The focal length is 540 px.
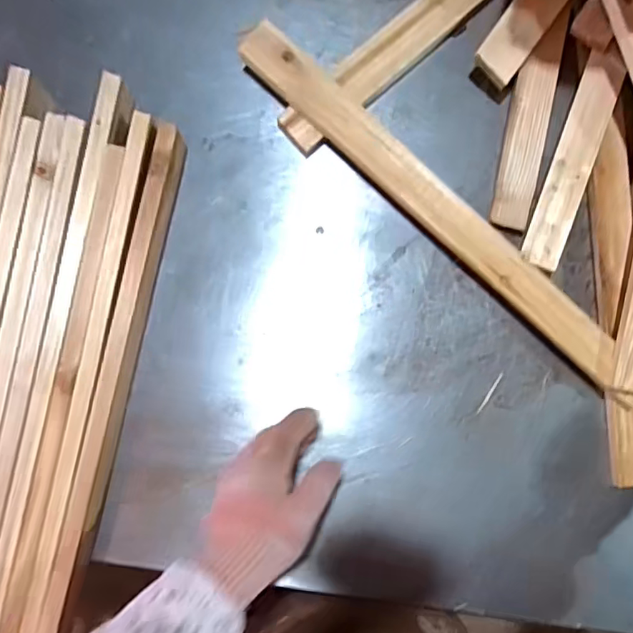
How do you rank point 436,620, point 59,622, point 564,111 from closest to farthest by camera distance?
point 59,622 < point 564,111 < point 436,620

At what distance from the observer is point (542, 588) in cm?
48.4

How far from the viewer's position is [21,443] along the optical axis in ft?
1.647

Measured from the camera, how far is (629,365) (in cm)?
47.7

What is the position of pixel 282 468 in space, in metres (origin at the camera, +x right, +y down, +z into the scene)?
(-0.025, 0.126, 0.437)

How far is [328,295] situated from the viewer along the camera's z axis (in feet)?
1.816

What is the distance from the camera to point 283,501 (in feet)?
1.388

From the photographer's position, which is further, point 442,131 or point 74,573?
point 442,131

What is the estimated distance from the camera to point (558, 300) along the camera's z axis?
1.644 ft

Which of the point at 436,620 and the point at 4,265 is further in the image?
the point at 436,620

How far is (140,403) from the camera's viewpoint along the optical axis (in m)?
0.545

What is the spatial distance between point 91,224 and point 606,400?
0.507 metres

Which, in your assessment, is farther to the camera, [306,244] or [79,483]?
[306,244]

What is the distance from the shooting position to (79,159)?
1.736ft

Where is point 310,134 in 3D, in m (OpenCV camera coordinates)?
(0.002, -0.162, 0.554)

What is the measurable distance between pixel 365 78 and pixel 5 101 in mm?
300

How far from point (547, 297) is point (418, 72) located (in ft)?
0.824

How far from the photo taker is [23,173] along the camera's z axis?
0.528 m

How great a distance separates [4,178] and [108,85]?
114mm

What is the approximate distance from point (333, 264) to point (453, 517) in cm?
28.3

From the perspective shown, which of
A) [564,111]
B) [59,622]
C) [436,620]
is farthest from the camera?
[436,620]

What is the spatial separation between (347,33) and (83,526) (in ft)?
1.688

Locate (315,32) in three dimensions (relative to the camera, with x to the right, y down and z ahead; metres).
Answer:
(0.009, -0.255, 0.570)
